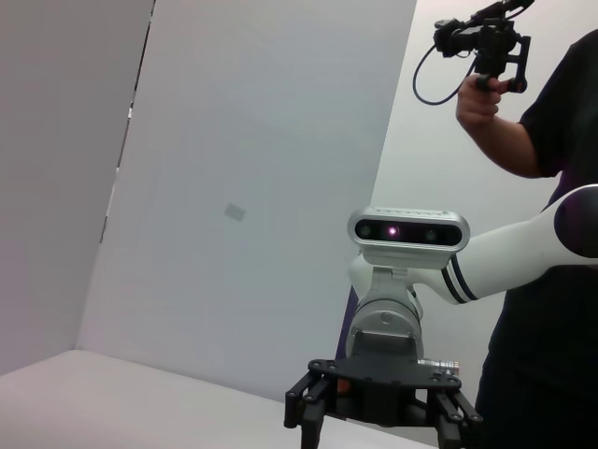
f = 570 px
I'd like the distance from the camera to the surface at (174, 361). (Unit: cm) Tell me briefly.
I'd say 90.4 cm.
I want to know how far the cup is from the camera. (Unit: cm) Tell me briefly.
I don't see the cup anywhere in the frame.
Let me know how far beyond the surface at (484, 135) the surface at (434, 335) sits along the viewing direction. (Unit: cm) Tell me briefly.
The gap is 90.9 cm.
The person and the surface at (448, 311): which is further from the camera? Tell me briefly.
The surface at (448, 311) sits farther back.
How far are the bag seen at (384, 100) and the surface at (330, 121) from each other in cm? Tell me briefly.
I can't spot any bag.
